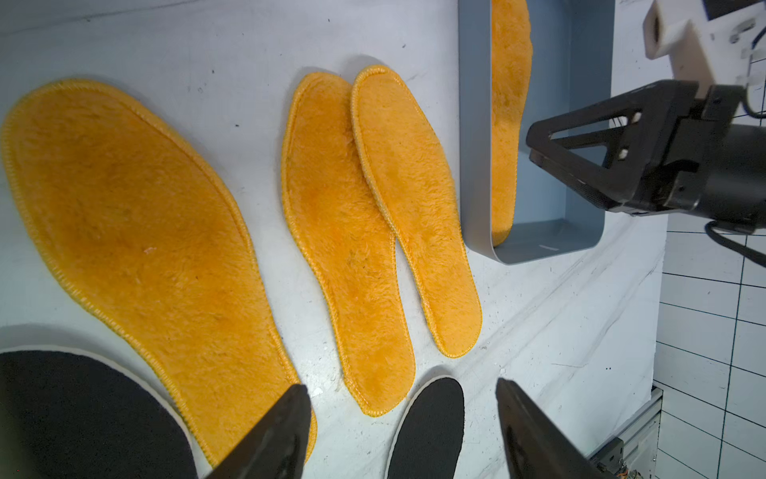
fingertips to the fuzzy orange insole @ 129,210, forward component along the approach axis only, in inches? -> 2.4 inches or so.
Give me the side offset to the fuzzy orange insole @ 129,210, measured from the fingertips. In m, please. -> Estimate: 0.131 metres left.
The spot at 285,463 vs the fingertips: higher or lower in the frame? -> In the frame, the spot at 285,463 appears lower than the fingertips.
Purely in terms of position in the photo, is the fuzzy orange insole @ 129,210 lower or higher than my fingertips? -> The fuzzy orange insole @ 129,210 is higher in the photo.
